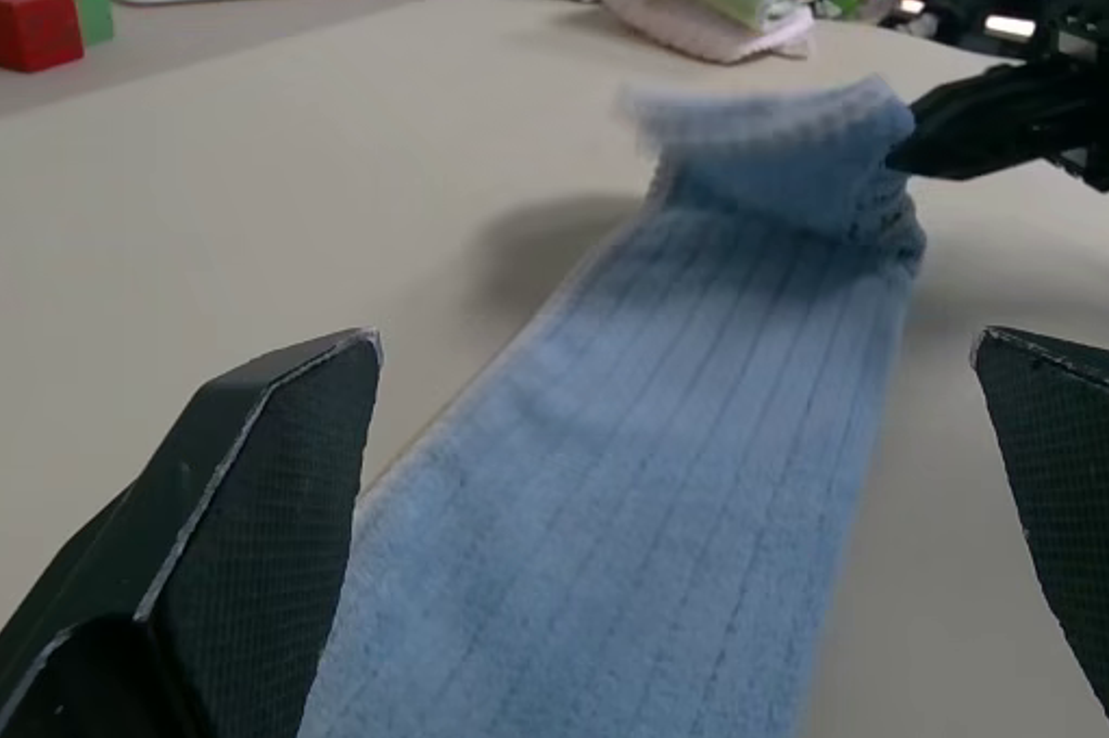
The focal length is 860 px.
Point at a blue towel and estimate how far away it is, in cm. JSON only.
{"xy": [587, 589], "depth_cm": 19.1}
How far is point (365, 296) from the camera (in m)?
0.298
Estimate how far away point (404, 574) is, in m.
0.187
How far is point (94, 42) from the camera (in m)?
0.512
